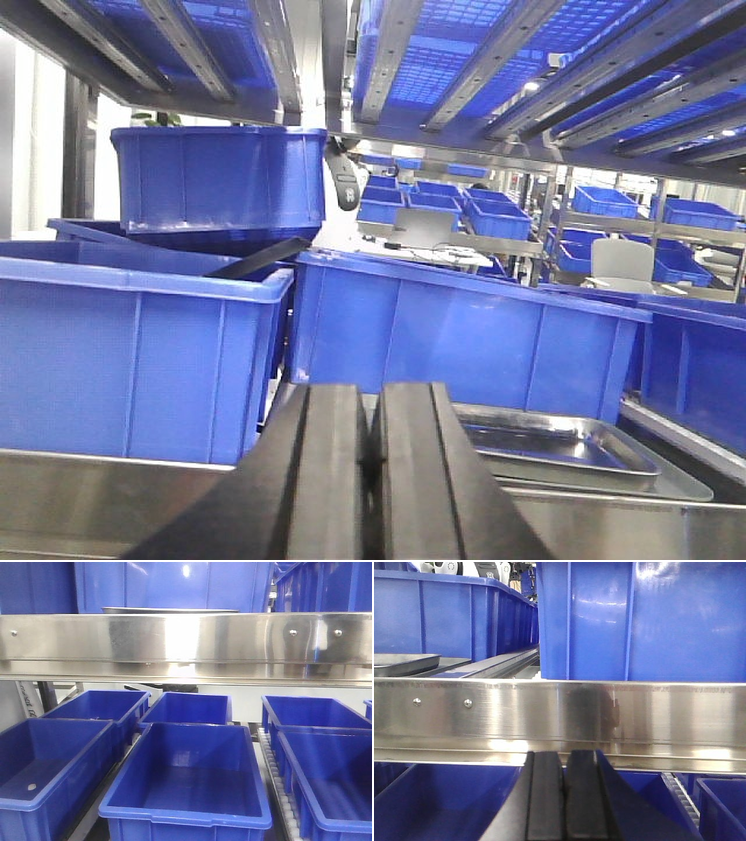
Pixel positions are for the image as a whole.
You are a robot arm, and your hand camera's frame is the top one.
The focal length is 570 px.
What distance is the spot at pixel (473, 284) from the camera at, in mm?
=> Approx. 746mm.
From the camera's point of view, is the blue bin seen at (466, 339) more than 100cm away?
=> Nope.
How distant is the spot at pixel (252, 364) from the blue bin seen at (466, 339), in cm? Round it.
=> Approx. 35cm.
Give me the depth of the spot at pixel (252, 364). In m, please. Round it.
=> Approx. 0.50m.
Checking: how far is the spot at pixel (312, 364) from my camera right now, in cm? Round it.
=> Approx. 75cm.
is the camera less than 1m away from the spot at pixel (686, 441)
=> Yep.
